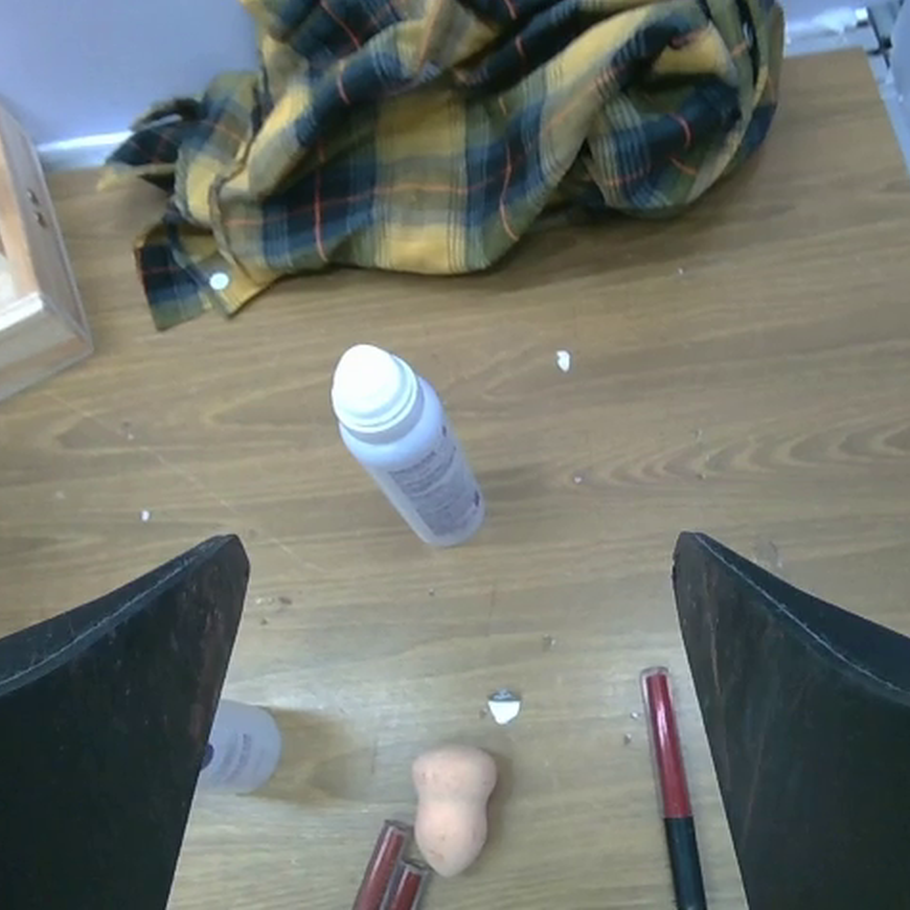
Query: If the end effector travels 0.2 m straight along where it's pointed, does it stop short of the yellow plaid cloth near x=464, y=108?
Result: Yes
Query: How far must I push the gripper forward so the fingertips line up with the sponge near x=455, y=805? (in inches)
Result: 0.5 in
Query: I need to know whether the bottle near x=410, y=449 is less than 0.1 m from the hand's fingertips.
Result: No
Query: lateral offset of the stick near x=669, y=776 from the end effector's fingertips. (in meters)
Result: Right by 0.090 m
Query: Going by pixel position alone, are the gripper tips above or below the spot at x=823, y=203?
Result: Below
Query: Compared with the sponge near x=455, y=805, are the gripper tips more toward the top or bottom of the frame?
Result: Top
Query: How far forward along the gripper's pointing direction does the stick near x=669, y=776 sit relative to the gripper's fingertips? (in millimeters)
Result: 26 mm
